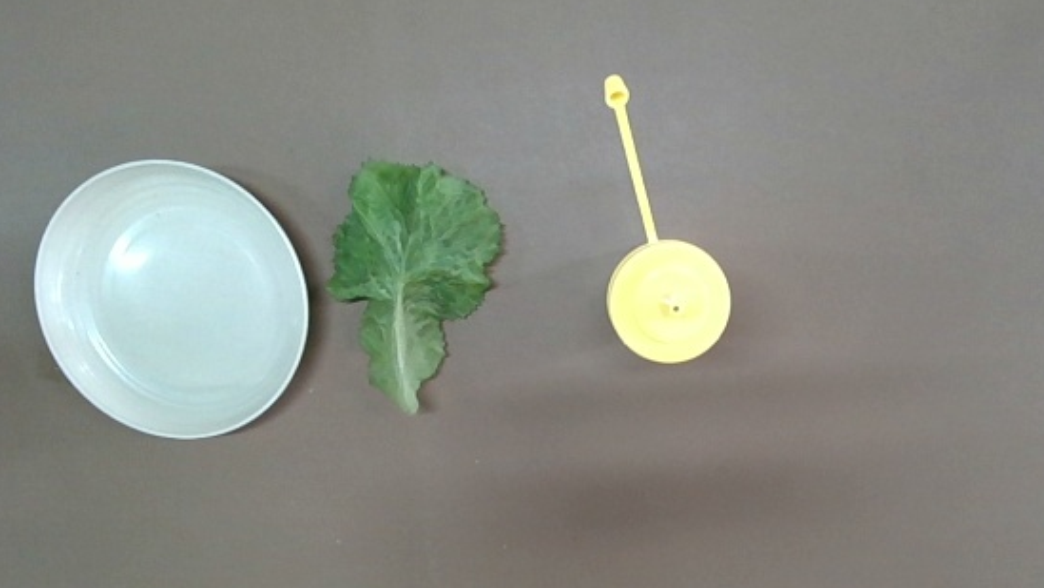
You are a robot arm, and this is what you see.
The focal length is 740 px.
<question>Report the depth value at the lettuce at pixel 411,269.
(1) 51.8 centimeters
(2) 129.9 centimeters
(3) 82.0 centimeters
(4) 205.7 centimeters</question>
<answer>(1) 51.8 centimeters</answer>
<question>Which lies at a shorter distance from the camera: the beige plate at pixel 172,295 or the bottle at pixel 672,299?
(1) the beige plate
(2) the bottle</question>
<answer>(2) the bottle</answer>
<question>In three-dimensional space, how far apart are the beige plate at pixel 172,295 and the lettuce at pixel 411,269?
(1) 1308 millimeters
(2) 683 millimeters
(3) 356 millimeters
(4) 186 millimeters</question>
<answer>(4) 186 millimeters</answer>
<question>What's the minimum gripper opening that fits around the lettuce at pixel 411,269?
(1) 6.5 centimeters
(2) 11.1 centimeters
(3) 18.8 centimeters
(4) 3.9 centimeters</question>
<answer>(2) 11.1 centimeters</answer>
